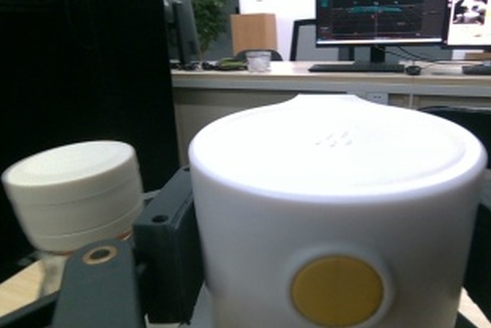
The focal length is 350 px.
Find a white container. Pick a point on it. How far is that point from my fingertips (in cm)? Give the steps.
Where the fingertips would meet: at (319, 181), depth ≈ 11.2 cm
White container: at (337, 177), depth ≈ 6.2 cm
Forward = object depth − fingertip depth = 6.2 − 11.2 = -5.0 cm
Right of the fingertips ≈ -0.1 cm
Down from the fingertips ≈ -0.4 cm
Distance = √(forward² + right² + down²) = √((-5.0)² + (-0.1)² + (-0.4)²) = 5.0 cm
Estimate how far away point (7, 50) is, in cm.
123.0
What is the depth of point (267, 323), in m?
0.07
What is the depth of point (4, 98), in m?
1.23
